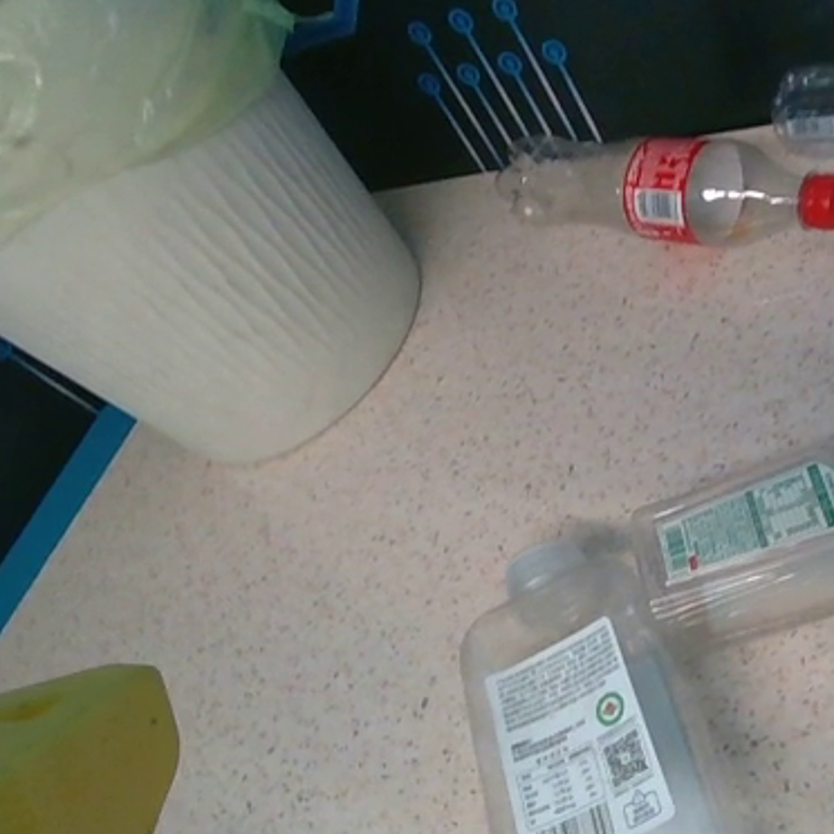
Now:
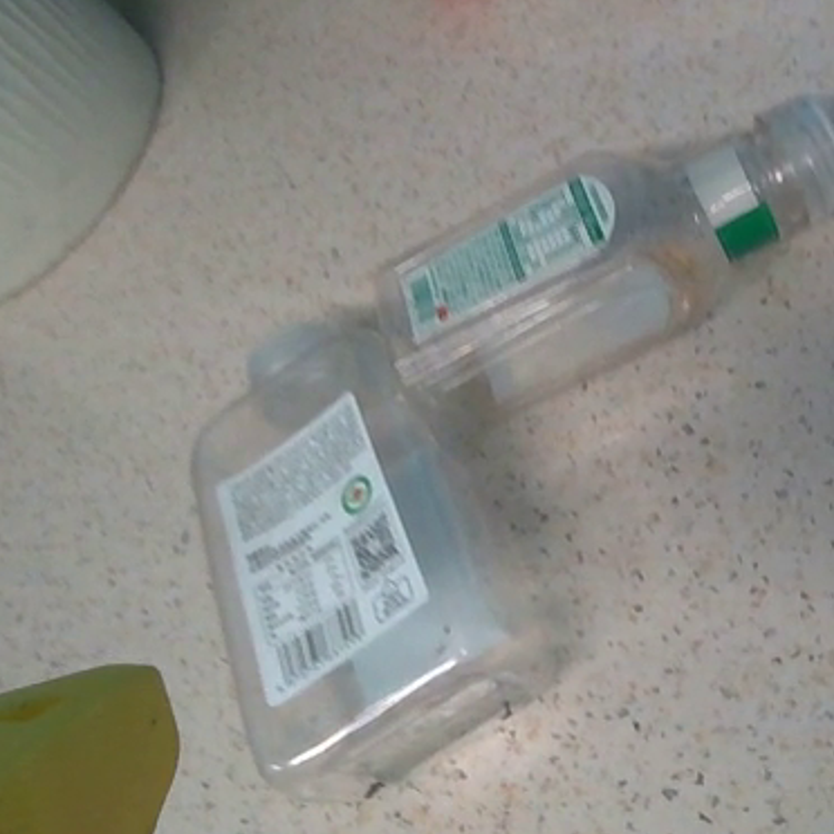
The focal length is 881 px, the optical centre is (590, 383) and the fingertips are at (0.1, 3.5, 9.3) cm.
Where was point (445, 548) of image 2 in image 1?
[687, 770]
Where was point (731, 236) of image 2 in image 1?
out of view
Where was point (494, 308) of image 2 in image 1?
[737, 565]
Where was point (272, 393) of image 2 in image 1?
[533, 603]
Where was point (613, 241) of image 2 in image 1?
out of view
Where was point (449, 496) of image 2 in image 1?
[689, 724]
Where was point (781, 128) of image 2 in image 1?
out of view
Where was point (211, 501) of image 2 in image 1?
[479, 690]
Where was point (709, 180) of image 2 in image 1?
out of view
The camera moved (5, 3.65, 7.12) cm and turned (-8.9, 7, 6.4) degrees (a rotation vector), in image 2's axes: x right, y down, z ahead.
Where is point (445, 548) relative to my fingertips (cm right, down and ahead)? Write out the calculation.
In image 1: (687, 770)
Lens distortion: small
With the camera's turn undone = (687, 770) rotated by (8.9, -7, -6.4) degrees = (609, 607)
Disparity in x = 609 - 445 = 164 px
Pixels from centre = 609 - 590 = 19 px
Depth = (focal length · move right - pixels from centre · move ahead) / disparity = (881 · 5 - 19 · 7.12) / 164 = (4405 - 135.28) / 164 = 4269.72 / 164 = 26.0 cm
Right of the camera = (x - centre x) · depth / focal length = (445 - 590) · 26.0 / 881 = -4.3 cm
Down from the camera = (y - centre y) · depth / focal length = (548 - 383) · 26.0 / 881 = 4.9 cm
Offset = (right, down, depth) - fingertips = (-4.3, 4.9, 26.0) - (0.1, 3.5, 9.3) = (-4.4, 1.4, 16.7) cm
Between the fingers? no
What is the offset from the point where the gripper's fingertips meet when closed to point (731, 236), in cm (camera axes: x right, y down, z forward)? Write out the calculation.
In image 1: out of view, so can't triangulate
Depth ≈ 28.4 cm
Right of the camera = (x - centre x) · depth / focal length = (731 - 590) · 28.4 / 881 = 4.5 cm
Down from the camera = (y - centre y) · depth / focal length = (236 - 383) · 28.4 / 881 = -4.7 cm
Offset = (right, down, depth) - fingertips = (4.5, -4.7, 28.4) - (0.1, 3.5, 9.3) = (4.4, -8.2, 19.1) cm
Between the fingers? no
